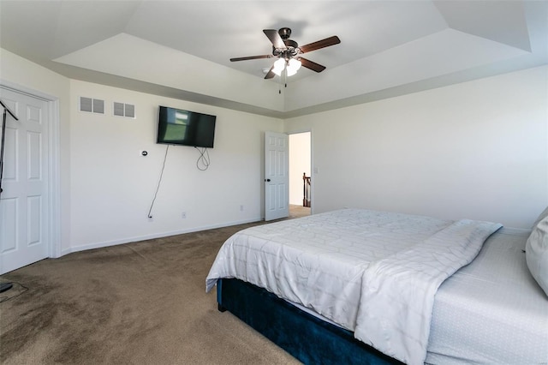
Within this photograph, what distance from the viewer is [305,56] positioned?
391 cm

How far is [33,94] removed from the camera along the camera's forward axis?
3.01 metres

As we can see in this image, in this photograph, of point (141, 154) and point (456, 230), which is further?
point (141, 154)

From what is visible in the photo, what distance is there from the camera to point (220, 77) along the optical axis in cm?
436

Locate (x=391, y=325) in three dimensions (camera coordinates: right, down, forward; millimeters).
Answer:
(500, 606, 1092)

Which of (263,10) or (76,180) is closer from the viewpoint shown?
(263,10)

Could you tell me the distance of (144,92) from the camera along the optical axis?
412 centimetres

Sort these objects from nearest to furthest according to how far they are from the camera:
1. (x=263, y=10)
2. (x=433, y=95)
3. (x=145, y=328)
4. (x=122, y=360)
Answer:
(x=122, y=360)
(x=145, y=328)
(x=263, y=10)
(x=433, y=95)

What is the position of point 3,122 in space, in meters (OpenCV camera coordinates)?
(-2.82, -0.63, 2.68)

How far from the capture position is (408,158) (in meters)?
4.18

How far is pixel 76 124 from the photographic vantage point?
3.57 metres

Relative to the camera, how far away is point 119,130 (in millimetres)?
3906

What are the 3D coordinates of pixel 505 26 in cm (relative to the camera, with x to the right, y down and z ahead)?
(230, -154, 255)

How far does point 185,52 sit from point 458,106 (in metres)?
4.05

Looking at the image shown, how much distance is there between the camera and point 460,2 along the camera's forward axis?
99.0 inches

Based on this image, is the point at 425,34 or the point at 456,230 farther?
the point at 425,34

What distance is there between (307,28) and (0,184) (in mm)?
3773

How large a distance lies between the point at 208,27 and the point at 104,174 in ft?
8.37

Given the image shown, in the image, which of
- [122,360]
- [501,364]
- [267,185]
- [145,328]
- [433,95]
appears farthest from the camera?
[267,185]

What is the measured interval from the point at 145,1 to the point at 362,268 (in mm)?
3193

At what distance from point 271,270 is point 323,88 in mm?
3847

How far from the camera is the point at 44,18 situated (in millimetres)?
2377

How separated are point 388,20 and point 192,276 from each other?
3620mm
